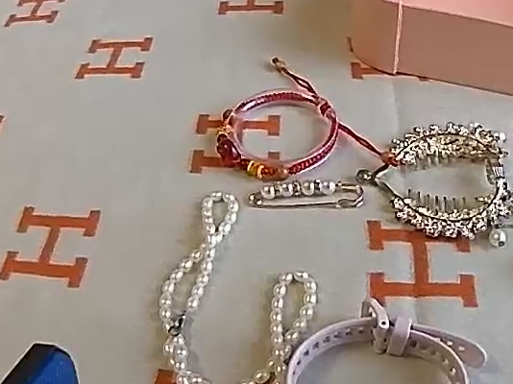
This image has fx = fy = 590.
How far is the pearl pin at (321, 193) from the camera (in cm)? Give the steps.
Actual span ≈ 5.3 cm
Endpoints: (253, 193), (363, 194)
Span in pixels = √((363 - 253)² + (194 - 193)²) = 110 px
Depth = focal length × actual span / span in pixels = 590 × 5.3 / 110 = 28.4 cm
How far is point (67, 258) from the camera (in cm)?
25.8
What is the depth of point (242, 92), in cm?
33.5
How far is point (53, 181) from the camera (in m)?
0.29
